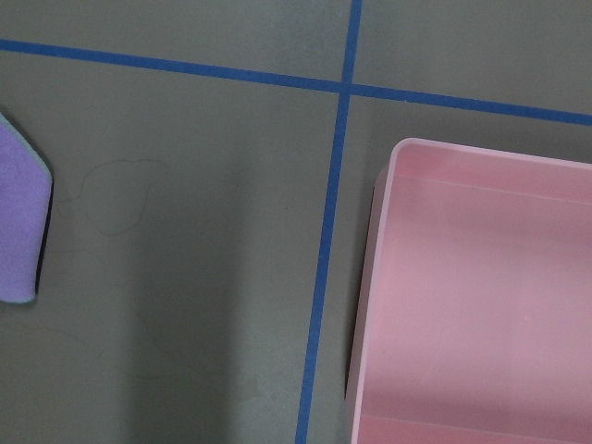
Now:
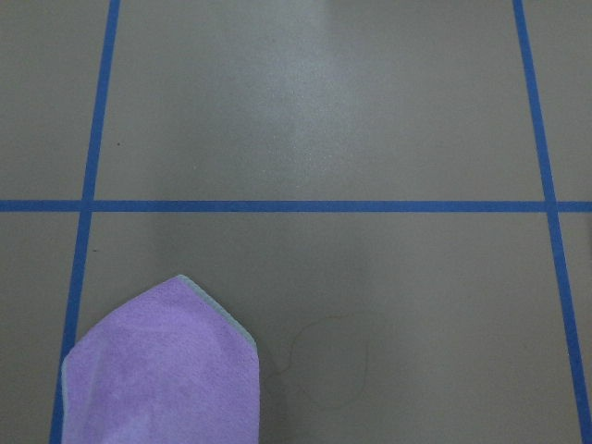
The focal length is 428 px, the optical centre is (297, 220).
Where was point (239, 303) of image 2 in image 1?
[44, 138]
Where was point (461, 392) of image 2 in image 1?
[221, 236]
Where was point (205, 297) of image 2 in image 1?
[10, 127]
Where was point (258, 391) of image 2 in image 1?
[43, 209]
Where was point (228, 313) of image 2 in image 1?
[29, 143]
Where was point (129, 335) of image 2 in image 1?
out of view
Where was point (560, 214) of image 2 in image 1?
[351, 96]
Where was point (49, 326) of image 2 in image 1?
out of view
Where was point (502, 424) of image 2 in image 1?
[250, 266]
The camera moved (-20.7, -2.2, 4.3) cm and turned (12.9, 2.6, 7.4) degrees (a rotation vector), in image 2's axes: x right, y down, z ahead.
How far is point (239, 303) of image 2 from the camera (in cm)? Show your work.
In image 1: (44, 138)
Lens distortion: small
Without the rotation = (44, 138) rotated by (-12.9, -2.6, -7.4) degrees = (17, 269)
Shift in x = 17 - 239 = -222 px
Pixels from centre = 17 - 297 = -280 px
Depth = (focal length * move right - pixels from centre * move ahead) / shift = (428 * (-20.7) - (-280) * 4.3) / (-222) = (-8859.6 - (-1204)) / (-222) = -7655.6 / (-222) = 34.5 cm
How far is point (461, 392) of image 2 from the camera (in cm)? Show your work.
In image 1: (221, 236)
Lens distortion: small
Without the rotation = (221, 236) rotated by (-12.9, -2.6, -7.4) degrees = (207, 347)
Shift in x = 207 - 461 = -254 px
Pixels from centre = 207 - 297 = -90 px
Depth = (focal length * move right - pixels from centre * move ahead) / shift = (428 * (-20.7) - (-90) * 4.3) / (-254) = (-8859.6 - (-387)) / (-254) = -8472.6 / (-254) = 33.4 cm
